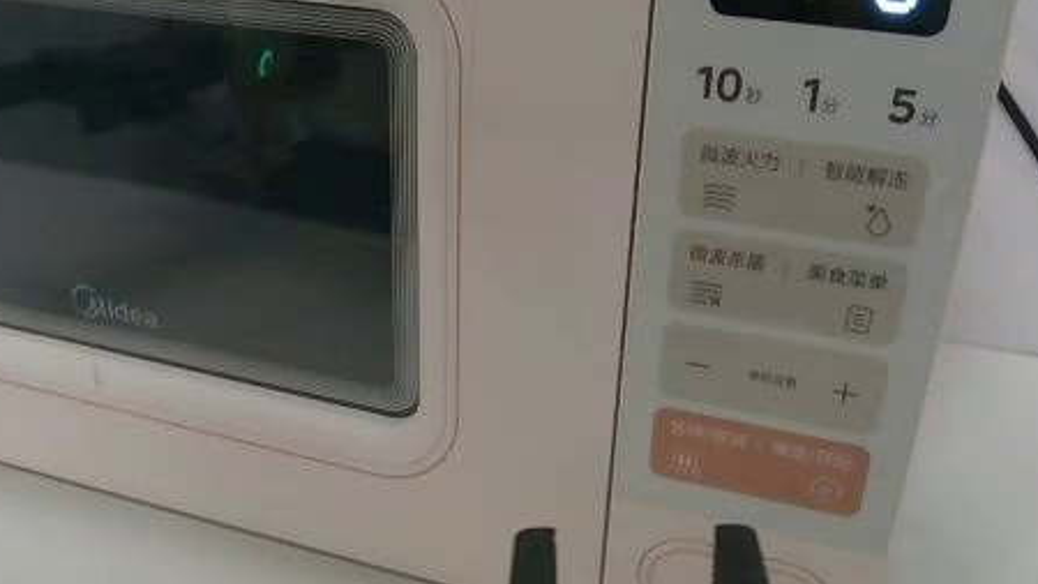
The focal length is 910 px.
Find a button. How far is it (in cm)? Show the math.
Pixel: (743, 372)
Edge pixels: (662, 358), (882, 399)
Size in the image = sqrt((882 - 662)^2 + (399 - 358)^2) = 224 px
Actual size: about 5.8 cm
Distance from the camera = focal length * actual size / size in the image = 910 * 5.8 / 224 = 23.6 cm
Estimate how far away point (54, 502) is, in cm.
34.6
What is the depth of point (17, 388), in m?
0.332
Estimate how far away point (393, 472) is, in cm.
29.1
